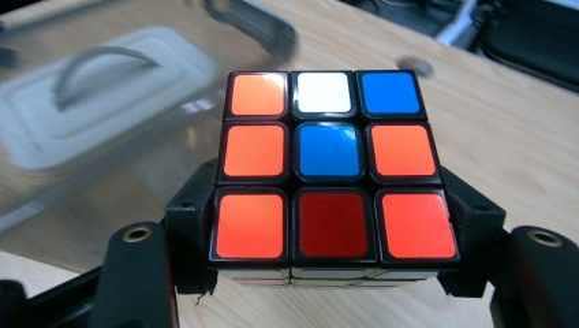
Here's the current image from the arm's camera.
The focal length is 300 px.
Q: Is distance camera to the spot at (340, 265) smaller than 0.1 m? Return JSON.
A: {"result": true}
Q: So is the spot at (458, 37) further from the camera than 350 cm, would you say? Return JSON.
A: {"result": false}
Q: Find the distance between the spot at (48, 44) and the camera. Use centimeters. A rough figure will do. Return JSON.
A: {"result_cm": 42}
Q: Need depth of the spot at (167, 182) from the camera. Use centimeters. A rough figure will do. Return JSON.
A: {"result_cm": 29}
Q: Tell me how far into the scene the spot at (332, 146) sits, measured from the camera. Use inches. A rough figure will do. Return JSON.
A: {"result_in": 3}
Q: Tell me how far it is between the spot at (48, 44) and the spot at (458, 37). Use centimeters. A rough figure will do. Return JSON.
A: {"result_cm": 183}
